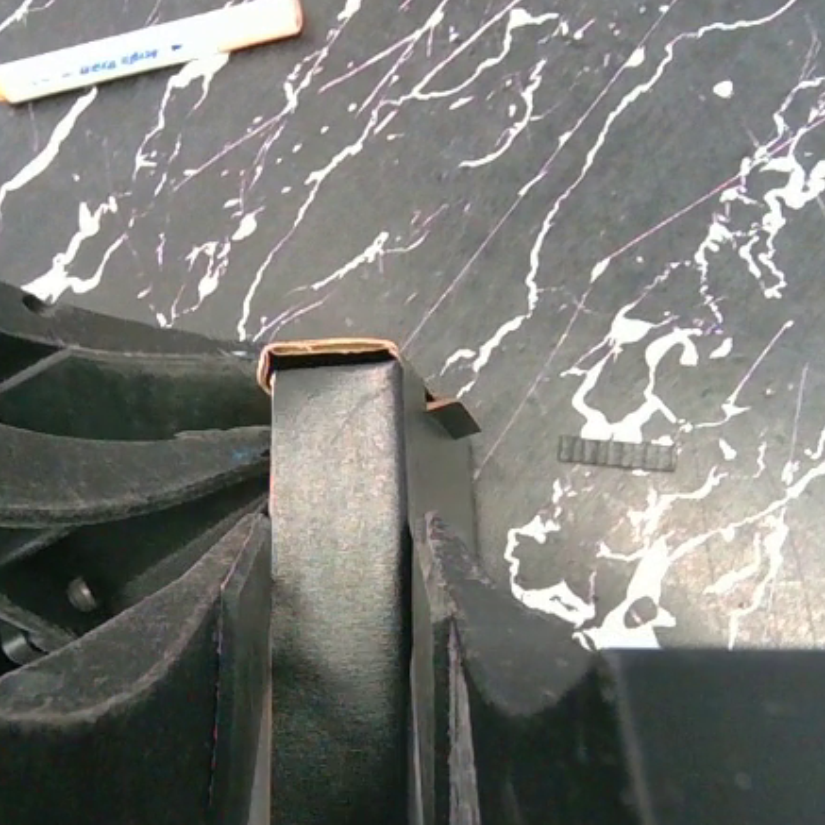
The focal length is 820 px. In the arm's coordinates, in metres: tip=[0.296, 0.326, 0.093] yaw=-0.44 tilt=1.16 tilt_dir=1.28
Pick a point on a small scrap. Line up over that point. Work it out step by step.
Small scrap: pixel (640, 457)
Spot straight below the gripper: (341, 535)
Offset right in the picture ~ 0.053 m
Offset up in the picture ~ 0.027 m
Picture right, in the arm's axes = (cos(yaw), sin(yaw)) = (cos(-0.44), sin(-0.44)) = (0.905, -0.426)
Picture up, in the arm's axes = (-sin(yaw), cos(yaw)) = (0.426, 0.905)
Move = offset right * picture right + offset up * picture up = 0.053 * (0.905, -0.426) + 0.027 * (0.426, 0.905) = (0.059, 0.002) m
New position = tip + move = (0.296, 0.326) + (0.059, 0.002) = (0.355, 0.328) m
Distance to move = sqrt(0.059**2 + 0.002**2) = 0.059 m
Lined up already (within 0.02 m)? 0.059 >= 0.02, so no
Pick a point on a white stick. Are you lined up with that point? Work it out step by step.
White stick: pixel (231, 29)
Spot straight below the gripper: (341, 535)
Offset right in the picture ~ -0.065 m
Offset up in the picture ~ 0.183 m
Picture right, in the arm's axes = (cos(yaw), sin(yaw)) = (cos(-0.44), sin(-0.44)) = (0.905, -0.426)
Picture up, in the arm's axes = (-sin(yaw), cos(yaw)) = (0.426, 0.905)
Move = offset right * picture right + offset up * picture up = -0.065 * (0.905, -0.426) + 0.183 * (0.426, 0.905) = (0.019, 0.193) m
New position = tip + move = (0.296, 0.326) + (0.019, 0.193) = (0.315, 0.519) m
Distance to move = sqrt(0.019**2 + 0.193**2) = 0.194 m
Lined up (within 0.02 m)? 0.194 >= 0.02, so no
